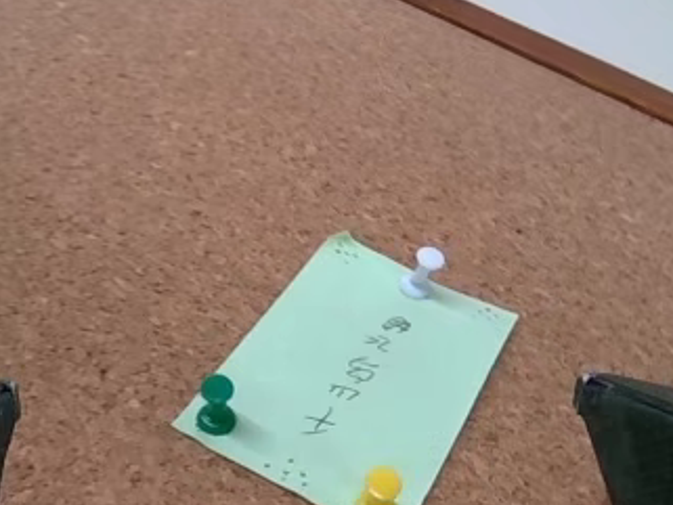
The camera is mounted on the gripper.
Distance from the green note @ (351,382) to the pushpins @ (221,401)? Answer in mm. 35 mm.
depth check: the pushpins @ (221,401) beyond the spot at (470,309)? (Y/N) N.
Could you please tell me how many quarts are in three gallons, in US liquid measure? 12 quarts
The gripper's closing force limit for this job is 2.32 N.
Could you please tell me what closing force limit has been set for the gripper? 2.32 N
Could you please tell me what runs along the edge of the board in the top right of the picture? A brown wooden frame
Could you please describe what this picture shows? A pale green paper with handwriting is held to a brown cork board by colored pushpins, with dark gripper fingers at the left and right edges.
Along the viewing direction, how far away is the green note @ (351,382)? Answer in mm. 182 mm.
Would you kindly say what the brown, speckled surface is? It is a cork board.
